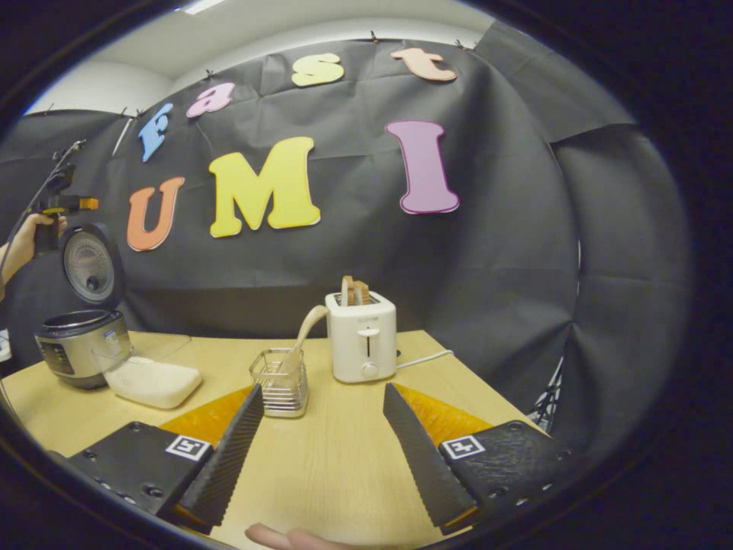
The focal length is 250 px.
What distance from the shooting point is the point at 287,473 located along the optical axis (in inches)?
7.57

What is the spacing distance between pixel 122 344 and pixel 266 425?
1.400ft

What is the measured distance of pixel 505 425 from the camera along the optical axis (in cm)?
7.6

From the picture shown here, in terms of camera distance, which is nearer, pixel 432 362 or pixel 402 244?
pixel 432 362

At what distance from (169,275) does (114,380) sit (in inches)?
19.25

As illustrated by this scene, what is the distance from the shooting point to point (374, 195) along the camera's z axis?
0.608m

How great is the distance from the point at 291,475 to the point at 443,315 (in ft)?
1.948

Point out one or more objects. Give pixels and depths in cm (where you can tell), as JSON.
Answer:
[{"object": "wire chopstick holder", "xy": [279, 382]}, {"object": "toaster", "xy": [361, 341], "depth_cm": 41.7}, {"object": "pale wooden spoon", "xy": [304, 330], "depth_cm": 40.9}, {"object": "rice cooker", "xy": [83, 344]}]

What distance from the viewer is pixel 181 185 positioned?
0.664 m

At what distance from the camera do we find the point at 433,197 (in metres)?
0.600

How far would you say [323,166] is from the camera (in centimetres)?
62.3

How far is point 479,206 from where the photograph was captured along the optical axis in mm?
616

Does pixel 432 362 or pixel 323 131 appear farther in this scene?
pixel 323 131

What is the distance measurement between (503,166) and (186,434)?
0.830 m

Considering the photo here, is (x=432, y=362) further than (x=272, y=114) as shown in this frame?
No

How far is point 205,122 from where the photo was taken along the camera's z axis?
0.653 meters

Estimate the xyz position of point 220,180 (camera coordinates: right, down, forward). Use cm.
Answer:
(-43.6, -35.4, 64.5)

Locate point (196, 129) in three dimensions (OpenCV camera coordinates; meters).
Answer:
(-0.606, -0.681, 0.657)
